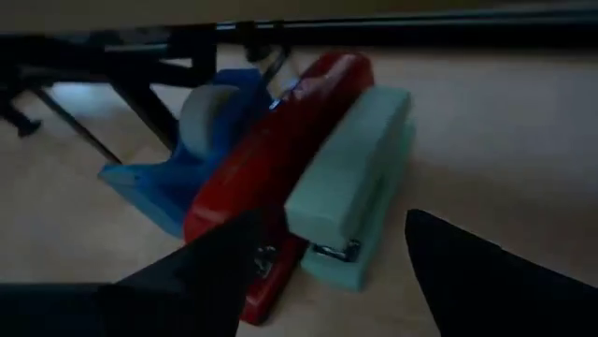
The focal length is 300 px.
With the red stapler seen at (x=279, y=173) and the green stapler seen at (x=350, y=191) compared, the object at the greater distance from the fingertips is the red stapler.
The side of the image the red stapler seen at (x=279, y=173) must move toward to reach the blue tape dispenser seen at (x=182, y=164) is the left.
The depth of the green stapler seen at (x=350, y=191) relative to the blue tape dispenser seen at (x=182, y=164), from the camera's perspective: closer.
